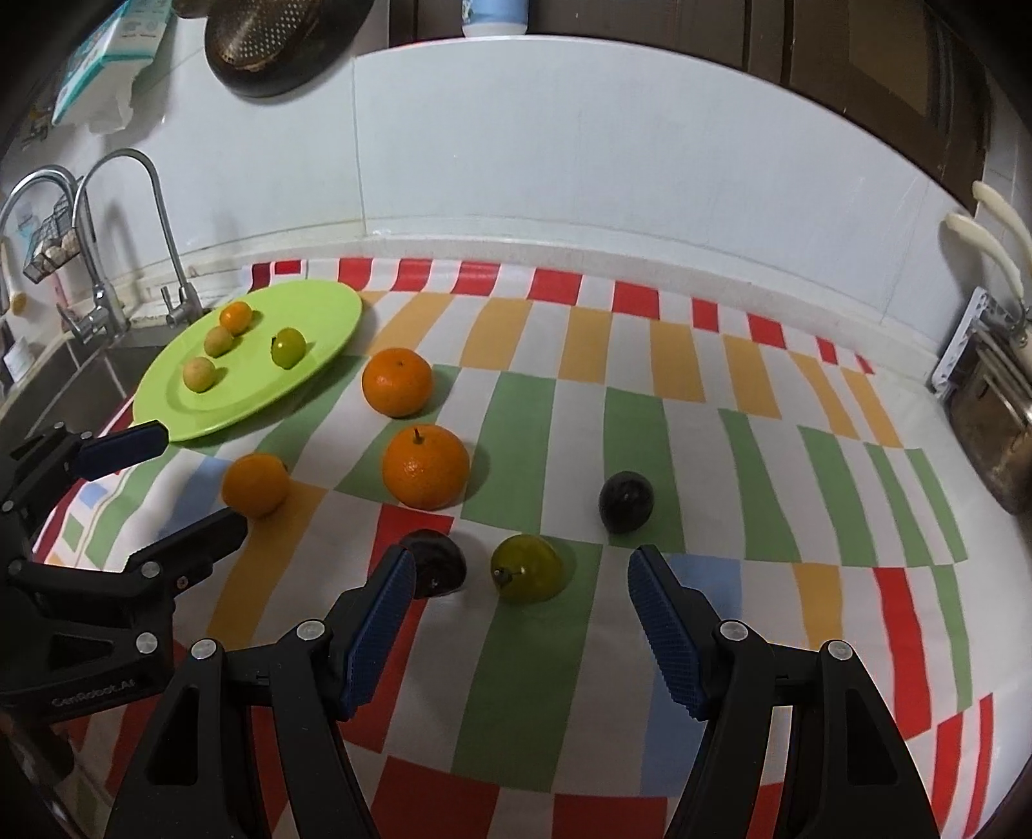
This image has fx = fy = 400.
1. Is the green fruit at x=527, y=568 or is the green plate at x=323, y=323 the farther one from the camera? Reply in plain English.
Comparing the green fruit at x=527, y=568 with the green plate at x=323, y=323, the object at greater depth is the green plate.
